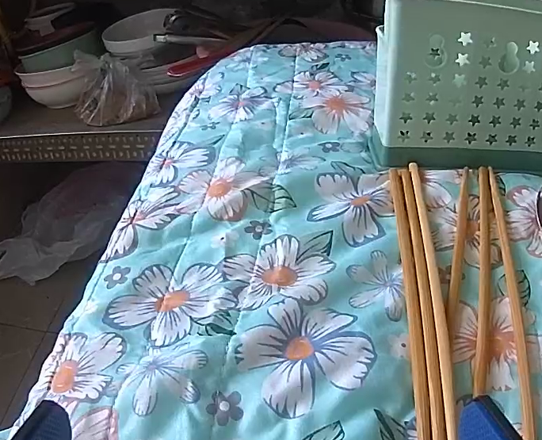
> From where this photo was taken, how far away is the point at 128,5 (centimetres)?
It's about 105.7cm away.
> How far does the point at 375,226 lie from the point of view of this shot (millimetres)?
That's 325mm.
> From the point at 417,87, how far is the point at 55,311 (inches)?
About 33.7in apart.
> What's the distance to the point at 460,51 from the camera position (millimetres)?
Depth: 317mm.
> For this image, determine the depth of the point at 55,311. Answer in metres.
Around 0.925m.
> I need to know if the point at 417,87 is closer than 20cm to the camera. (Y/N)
N
